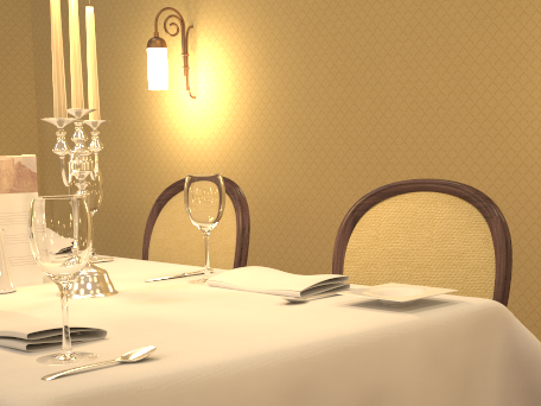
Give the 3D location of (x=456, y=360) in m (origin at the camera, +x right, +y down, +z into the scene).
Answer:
(0.33, 0.28, 1.82)

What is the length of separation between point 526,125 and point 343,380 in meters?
3.26

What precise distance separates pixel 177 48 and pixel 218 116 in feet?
1.78

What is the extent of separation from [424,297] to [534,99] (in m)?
2.98

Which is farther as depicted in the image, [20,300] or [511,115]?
[511,115]

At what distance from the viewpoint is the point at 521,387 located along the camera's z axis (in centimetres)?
193

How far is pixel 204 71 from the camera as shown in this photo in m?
6.19

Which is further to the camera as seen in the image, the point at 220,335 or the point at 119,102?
the point at 119,102

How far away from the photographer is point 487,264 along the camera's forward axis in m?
2.37

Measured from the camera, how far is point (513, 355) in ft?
6.32

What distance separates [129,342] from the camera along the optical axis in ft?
5.26

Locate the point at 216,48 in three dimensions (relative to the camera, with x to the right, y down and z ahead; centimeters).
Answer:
(-30, -88, 610)

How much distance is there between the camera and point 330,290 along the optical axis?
2073 millimetres

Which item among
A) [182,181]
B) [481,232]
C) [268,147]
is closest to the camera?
[481,232]

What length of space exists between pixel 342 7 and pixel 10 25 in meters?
2.92

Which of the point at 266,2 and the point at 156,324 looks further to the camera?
the point at 266,2

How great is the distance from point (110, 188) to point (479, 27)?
9.88 ft

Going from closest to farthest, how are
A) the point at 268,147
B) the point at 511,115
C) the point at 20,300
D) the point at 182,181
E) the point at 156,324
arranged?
the point at 156,324, the point at 20,300, the point at 182,181, the point at 511,115, the point at 268,147

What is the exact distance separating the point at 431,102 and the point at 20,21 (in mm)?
3538

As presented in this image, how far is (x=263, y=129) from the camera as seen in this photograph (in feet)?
19.2

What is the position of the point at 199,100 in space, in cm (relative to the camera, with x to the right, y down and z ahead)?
(-41, -60, 624)

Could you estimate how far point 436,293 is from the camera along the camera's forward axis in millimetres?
1850

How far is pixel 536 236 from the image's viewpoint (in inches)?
182
